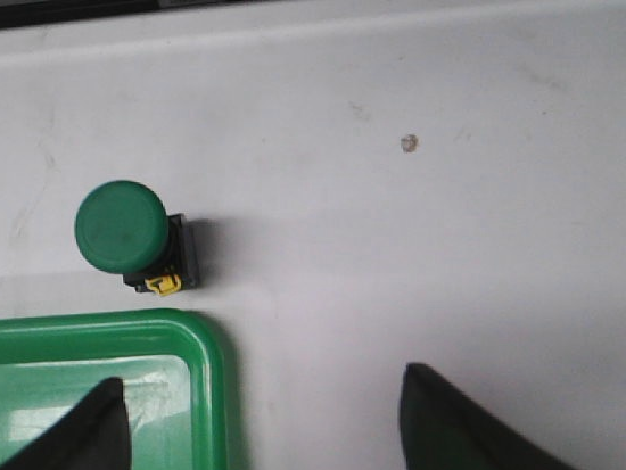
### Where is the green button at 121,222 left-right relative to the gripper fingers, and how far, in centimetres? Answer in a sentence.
The sideways correction needed to align the end effector with the green button at 121,222 is 6.0 cm to the left.

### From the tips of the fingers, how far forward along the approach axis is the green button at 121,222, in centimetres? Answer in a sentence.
The green button at 121,222 lies ahead of the gripper tips, along the gripper axis, by 12.3 cm.

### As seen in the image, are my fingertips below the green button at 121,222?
Yes.

